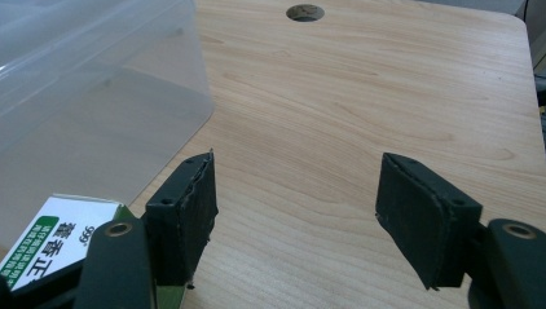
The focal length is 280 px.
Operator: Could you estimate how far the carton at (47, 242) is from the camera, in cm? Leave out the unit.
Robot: 8
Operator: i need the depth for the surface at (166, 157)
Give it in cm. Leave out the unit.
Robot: 21
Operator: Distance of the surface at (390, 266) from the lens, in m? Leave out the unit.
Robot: 0.16
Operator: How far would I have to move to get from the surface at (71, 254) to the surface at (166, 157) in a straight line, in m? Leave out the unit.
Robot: 0.14
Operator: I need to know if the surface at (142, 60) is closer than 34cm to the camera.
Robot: yes
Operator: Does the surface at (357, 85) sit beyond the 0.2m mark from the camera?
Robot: yes
